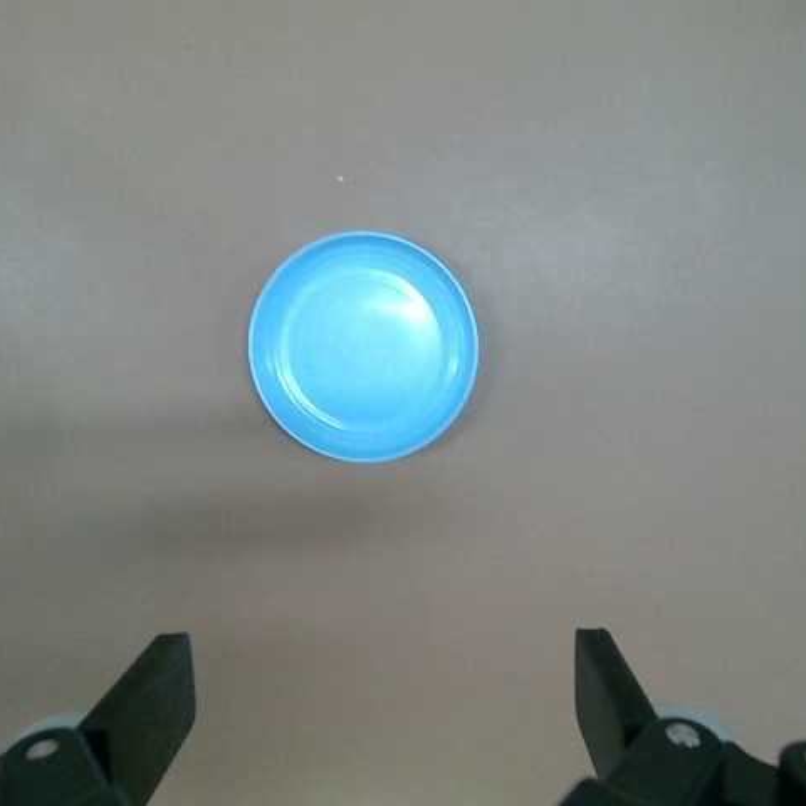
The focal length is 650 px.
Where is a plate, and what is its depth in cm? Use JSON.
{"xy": [361, 343], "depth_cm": 57.6}
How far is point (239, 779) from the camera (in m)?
0.64
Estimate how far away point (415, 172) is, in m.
0.56
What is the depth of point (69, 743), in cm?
10.6
